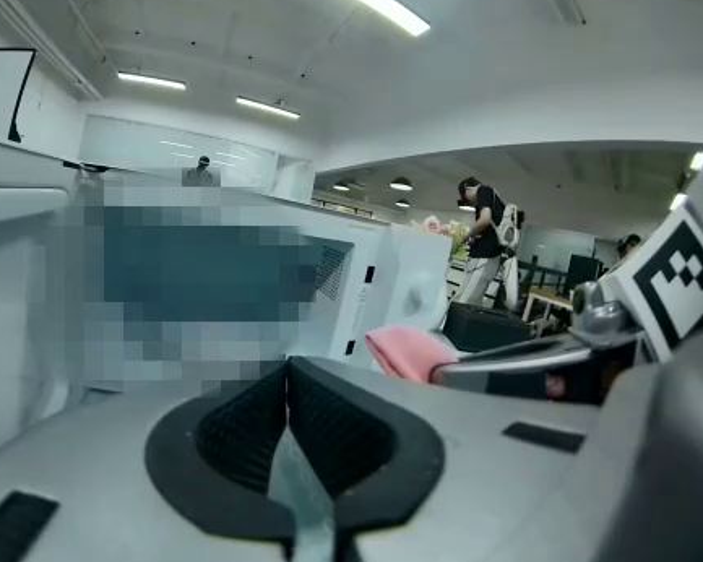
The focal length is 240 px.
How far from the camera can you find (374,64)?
3186mm

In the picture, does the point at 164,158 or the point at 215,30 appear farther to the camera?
the point at 164,158

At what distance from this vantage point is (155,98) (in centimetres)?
303.7

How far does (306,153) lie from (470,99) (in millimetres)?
3840

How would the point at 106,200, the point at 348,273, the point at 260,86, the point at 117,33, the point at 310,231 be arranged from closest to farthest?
the point at 106,200
the point at 310,231
the point at 348,273
the point at 117,33
the point at 260,86

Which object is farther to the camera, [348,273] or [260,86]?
[260,86]

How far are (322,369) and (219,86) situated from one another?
20.083ft

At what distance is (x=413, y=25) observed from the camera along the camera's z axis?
1.487 m

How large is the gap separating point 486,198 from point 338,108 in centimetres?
445.0

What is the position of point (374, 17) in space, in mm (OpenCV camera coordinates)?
(540, -3306, 2134)

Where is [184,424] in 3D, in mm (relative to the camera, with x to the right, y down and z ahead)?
(-41, 41, 52)

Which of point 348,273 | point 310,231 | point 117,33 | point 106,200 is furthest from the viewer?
point 117,33

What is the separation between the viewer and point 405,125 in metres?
3.533

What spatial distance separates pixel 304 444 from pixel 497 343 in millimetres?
694

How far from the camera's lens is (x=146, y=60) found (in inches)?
97.40

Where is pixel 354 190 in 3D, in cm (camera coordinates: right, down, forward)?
(13.8, -219.3, 581.6)

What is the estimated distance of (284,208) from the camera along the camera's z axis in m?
0.231

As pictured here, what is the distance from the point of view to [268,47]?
2806mm

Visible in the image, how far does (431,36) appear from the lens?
2325mm

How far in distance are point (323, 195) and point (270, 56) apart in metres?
3.449

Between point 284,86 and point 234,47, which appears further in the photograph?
point 284,86

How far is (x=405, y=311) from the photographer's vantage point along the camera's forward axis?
0.328 meters

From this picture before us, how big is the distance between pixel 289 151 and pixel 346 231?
5790mm
